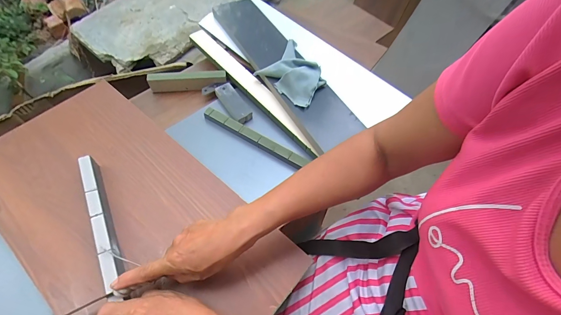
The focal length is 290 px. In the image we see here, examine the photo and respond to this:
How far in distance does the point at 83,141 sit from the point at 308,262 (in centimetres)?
42.6

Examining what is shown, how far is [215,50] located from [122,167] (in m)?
0.299

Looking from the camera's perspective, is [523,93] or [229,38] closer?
[523,93]

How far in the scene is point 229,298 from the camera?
0.381m

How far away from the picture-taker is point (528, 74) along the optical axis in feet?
0.575

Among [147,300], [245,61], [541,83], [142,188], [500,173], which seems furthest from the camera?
[245,61]

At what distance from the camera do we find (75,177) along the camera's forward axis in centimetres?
46.2

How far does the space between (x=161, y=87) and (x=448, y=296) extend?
56.7cm

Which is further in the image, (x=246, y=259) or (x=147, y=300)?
(x=246, y=259)

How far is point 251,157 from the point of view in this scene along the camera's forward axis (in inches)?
20.10

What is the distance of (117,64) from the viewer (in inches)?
54.70

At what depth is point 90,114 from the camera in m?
0.531

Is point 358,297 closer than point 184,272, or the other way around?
point 184,272

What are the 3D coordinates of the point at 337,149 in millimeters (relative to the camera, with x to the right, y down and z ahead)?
(71, -10, 362)

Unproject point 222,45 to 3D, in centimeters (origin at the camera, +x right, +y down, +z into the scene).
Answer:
(-12.8, -24.8, 64.0)

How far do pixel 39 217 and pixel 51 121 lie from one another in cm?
18.8

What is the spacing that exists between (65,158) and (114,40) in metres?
1.176

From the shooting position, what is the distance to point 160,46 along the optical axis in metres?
1.439

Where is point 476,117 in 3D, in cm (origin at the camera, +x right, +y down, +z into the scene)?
(15.0, -3.1, 22.3)

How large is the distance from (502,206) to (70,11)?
2.198m

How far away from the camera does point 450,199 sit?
0.771 feet

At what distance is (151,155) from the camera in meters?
0.488

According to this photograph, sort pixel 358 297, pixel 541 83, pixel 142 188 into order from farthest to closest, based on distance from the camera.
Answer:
pixel 142 188 → pixel 358 297 → pixel 541 83
